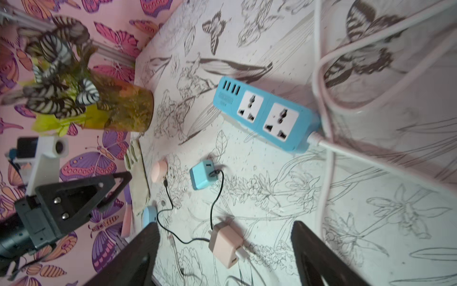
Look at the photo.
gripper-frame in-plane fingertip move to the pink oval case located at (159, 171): Left by 17.0 cm; down by 16.1 cm.
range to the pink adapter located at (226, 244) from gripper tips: 16.4 cm.
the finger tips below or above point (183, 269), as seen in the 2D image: Above.
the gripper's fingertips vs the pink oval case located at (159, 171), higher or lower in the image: Lower.
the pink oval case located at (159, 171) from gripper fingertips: 35.9 cm.
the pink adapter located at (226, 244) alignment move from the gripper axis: Right by 0.2 cm; down by 14.2 cm.
